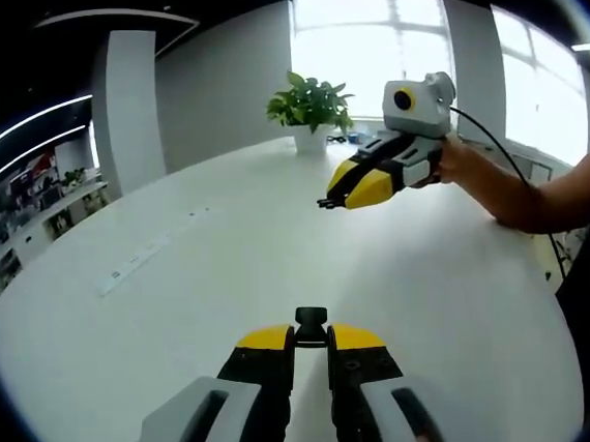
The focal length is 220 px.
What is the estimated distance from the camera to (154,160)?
84.67 inches

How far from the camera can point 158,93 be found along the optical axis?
255.2cm

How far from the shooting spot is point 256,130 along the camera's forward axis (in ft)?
7.911

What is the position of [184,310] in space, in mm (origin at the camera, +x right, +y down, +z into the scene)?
(-116, 92, 195)

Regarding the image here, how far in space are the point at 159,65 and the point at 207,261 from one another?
385.9cm

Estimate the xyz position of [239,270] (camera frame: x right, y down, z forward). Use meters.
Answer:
(-0.066, 0.059, 0.250)

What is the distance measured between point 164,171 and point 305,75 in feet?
6.573

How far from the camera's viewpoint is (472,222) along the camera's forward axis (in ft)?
0.960

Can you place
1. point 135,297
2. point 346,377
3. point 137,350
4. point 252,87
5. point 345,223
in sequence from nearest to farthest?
point 346,377 < point 137,350 < point 135,297 < point 345,223 < point 252,87

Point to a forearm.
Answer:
(529,197)

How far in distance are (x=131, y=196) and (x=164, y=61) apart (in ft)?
10.603

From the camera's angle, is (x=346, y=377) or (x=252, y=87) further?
(x=252, y=87)

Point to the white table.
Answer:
[223,273]

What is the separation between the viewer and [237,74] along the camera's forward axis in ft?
7.005

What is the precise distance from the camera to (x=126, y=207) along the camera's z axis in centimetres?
54.0

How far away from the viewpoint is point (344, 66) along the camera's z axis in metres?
1.849

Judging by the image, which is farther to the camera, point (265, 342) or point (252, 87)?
point (252, 87)

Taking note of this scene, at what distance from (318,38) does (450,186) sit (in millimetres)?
2324

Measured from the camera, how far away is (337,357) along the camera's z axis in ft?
0.229

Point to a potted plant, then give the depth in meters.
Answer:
(308, 104), 0.742 meters
